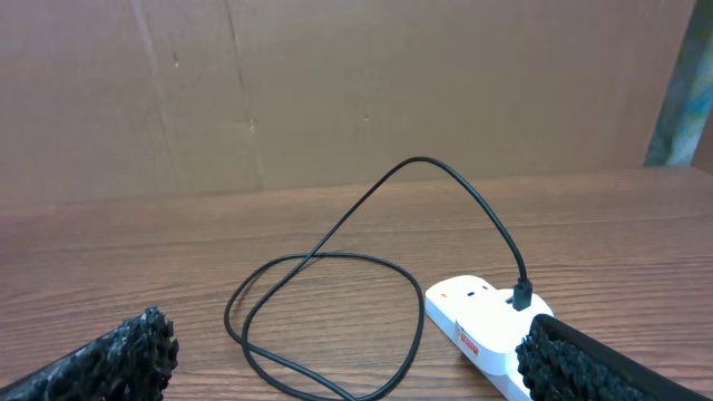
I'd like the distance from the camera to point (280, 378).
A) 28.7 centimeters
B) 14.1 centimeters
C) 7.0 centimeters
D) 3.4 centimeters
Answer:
A
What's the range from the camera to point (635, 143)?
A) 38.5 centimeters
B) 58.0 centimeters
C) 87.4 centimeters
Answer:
B
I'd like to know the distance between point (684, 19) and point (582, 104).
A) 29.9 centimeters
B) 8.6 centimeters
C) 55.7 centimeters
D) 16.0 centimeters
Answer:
D
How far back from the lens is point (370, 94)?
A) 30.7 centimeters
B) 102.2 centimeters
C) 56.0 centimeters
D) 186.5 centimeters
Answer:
C
